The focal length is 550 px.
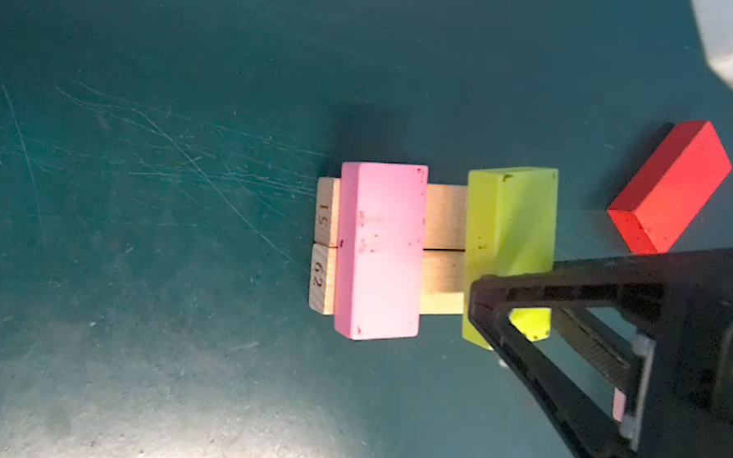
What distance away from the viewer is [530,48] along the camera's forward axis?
268 mm

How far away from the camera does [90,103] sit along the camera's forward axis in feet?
0.57

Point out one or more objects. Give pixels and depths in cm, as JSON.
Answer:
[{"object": "pink block", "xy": [382, 251], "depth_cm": 20.8}]

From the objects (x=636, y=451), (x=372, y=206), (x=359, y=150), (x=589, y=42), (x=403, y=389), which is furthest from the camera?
(x=589, y=42)

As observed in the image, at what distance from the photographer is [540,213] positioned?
0.21 meters

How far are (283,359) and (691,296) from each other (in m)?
0.14

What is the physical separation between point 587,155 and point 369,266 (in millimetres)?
141

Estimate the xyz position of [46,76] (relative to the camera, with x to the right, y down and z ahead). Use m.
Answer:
(-0.109, -0.048, 0.166)

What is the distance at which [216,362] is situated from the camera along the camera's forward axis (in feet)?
0.69

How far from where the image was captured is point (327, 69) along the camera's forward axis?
0.22m

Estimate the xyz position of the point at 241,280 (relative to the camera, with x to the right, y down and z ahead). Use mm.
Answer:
(-50, 19, 212)

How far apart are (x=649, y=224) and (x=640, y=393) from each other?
0.523 feet

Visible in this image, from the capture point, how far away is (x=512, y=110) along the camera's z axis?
0.877ft

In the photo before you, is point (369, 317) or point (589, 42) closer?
point (369, 317)

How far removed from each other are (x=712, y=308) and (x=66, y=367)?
187mm

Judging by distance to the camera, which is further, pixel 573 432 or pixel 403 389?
pixel 403 389

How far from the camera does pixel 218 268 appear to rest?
206 millimetres

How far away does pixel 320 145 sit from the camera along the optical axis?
222 millimetres
